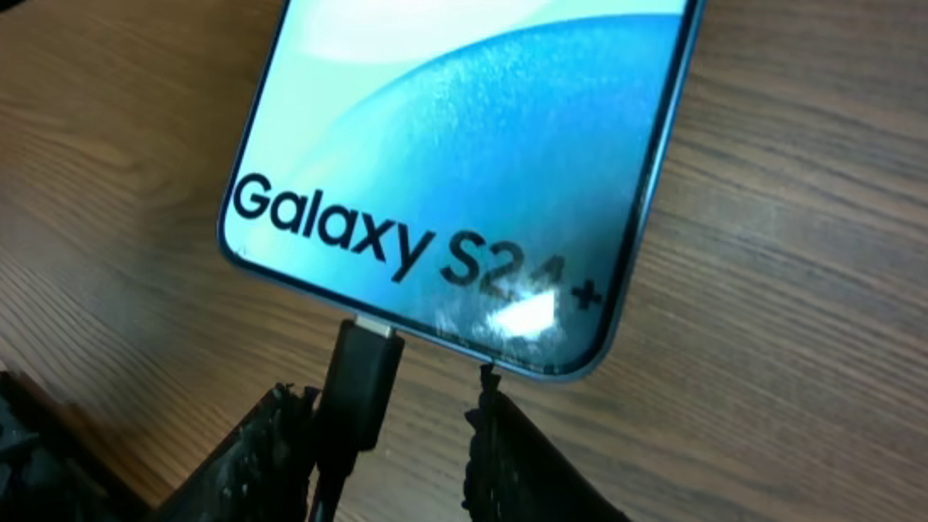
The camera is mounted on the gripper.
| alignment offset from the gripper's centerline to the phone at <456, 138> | 0.9cm right and 4.5cm up |
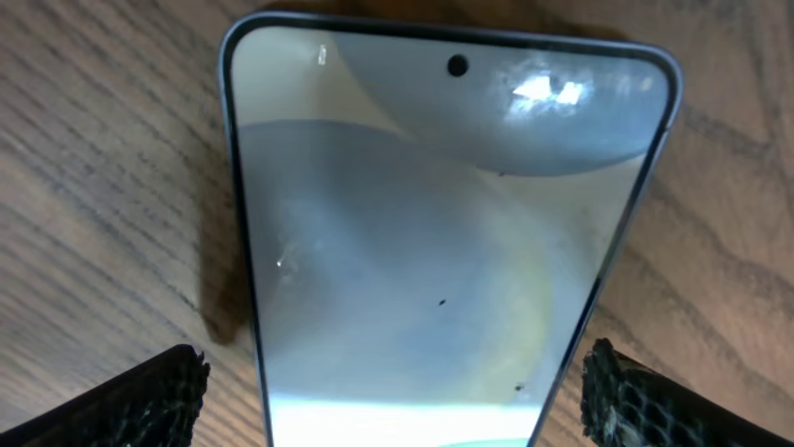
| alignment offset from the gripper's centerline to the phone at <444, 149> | 1.0cm right and 5.1cm up |
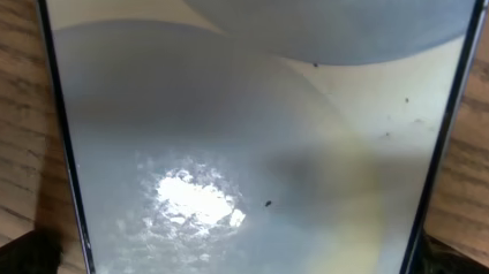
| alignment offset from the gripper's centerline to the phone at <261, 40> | 0.7cm right and 5.5cm up |
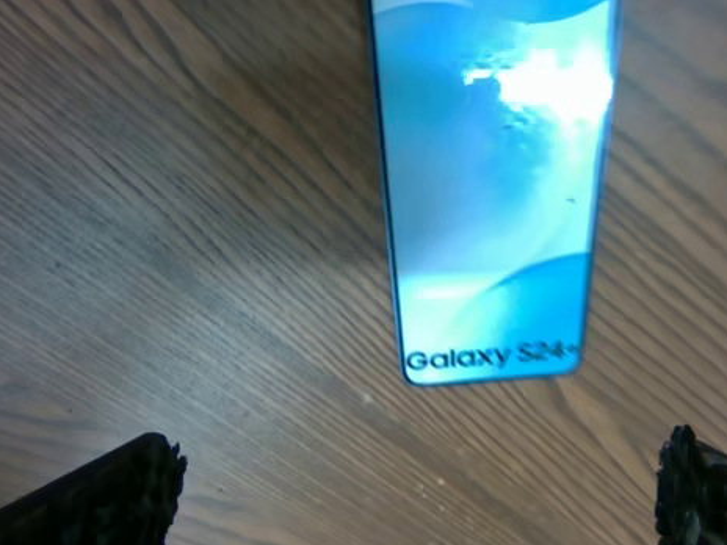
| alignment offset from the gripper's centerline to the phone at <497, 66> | 2.3cm right and 6.3cm up |
